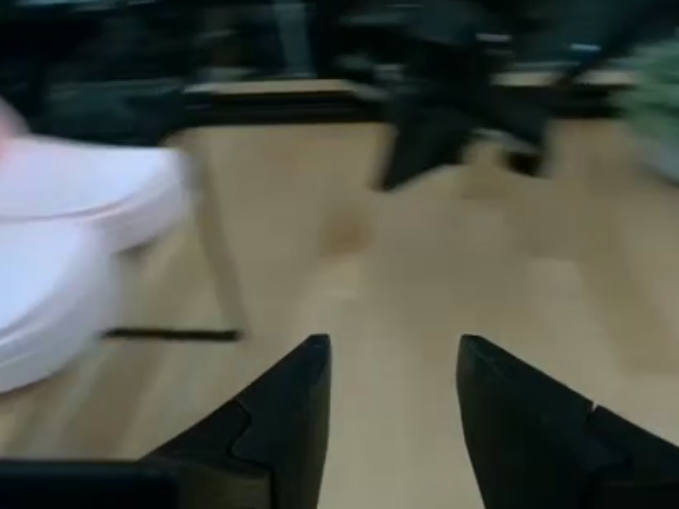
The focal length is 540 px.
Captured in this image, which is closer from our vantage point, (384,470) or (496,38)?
(384,470)

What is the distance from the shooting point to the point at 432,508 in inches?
11.61

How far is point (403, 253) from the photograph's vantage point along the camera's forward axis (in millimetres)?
485

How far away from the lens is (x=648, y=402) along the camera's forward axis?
340 mm

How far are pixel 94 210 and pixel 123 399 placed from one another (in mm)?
178

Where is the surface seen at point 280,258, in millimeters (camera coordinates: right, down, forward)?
(-54, 4, 491)

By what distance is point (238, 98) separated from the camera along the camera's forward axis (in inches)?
30.95

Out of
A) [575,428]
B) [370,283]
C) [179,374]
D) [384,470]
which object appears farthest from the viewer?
[370,283]

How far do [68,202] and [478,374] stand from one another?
225 millimetres

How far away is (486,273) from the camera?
1.496 feet

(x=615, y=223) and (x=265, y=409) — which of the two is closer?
(x=265, y=409)

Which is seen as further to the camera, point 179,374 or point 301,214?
point 301,214

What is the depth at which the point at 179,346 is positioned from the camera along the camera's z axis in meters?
0.409

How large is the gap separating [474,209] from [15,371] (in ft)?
1.423

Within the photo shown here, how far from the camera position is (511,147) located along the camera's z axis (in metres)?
0.424

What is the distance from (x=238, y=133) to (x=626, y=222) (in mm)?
479

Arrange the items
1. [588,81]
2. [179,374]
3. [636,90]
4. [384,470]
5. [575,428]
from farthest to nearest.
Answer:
1. [588,81]
2. [636,90]
3. [179,374]
4. [384,470]
5. [575,428]

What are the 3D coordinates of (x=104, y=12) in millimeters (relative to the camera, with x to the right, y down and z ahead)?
(-753, -776, 1730)

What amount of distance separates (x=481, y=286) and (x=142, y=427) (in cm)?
27.8

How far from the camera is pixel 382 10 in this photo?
3.201ft

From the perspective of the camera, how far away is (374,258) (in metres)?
0.483

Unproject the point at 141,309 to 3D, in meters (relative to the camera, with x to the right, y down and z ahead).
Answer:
(-0.165, 0.046, 0.446)

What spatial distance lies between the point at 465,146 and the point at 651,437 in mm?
383
